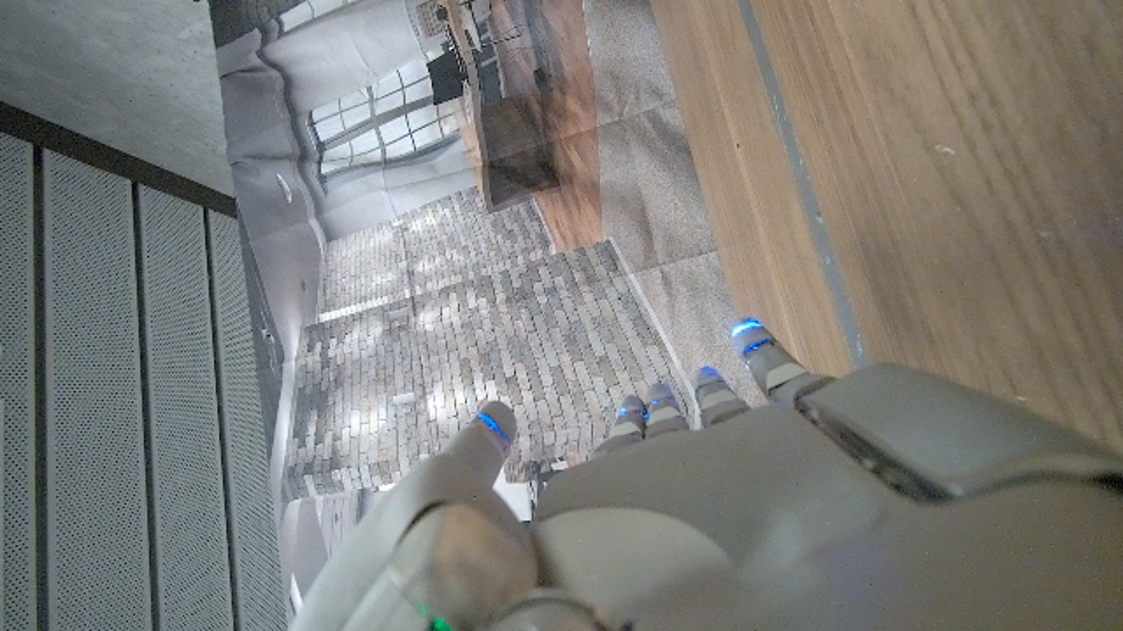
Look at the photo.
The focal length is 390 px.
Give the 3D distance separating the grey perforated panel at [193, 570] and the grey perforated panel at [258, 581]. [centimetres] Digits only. 20.0
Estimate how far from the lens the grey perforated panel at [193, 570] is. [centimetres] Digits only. 113.8
